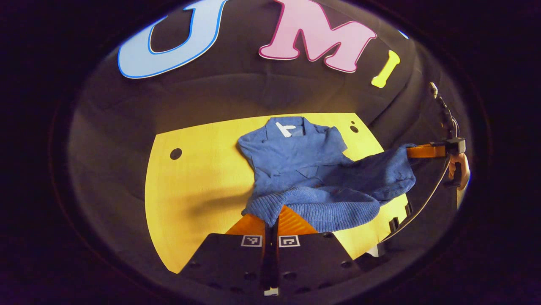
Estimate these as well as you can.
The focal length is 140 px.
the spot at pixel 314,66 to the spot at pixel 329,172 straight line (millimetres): 440
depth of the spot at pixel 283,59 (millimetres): 304
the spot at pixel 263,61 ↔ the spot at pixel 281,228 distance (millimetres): 427
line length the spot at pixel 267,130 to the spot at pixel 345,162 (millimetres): 348
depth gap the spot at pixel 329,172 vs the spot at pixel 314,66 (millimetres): 126
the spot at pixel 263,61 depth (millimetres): 300
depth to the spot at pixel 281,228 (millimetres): 93
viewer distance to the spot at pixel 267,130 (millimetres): 541
